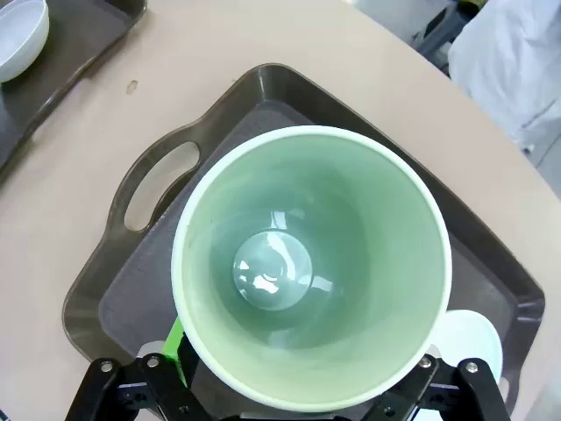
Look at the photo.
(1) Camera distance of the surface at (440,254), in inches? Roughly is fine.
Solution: approx. 4in
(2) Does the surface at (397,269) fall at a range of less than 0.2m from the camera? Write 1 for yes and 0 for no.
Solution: 1
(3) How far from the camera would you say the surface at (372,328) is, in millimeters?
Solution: approx. 115mm
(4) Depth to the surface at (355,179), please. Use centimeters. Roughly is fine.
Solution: approx. 11cm
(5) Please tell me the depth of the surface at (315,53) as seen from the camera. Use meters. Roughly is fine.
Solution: approx. 0.29m
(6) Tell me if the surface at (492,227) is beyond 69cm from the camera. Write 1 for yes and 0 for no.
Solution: 0
